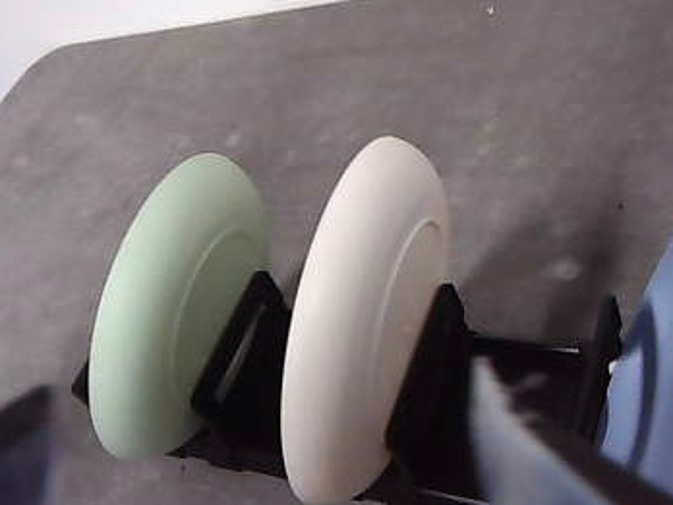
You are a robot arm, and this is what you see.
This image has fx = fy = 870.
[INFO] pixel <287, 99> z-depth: 84 centimeters
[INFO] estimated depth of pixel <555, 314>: 56 centimeters
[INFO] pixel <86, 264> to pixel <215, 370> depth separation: 26 centimeters
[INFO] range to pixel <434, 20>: 82 centimeters
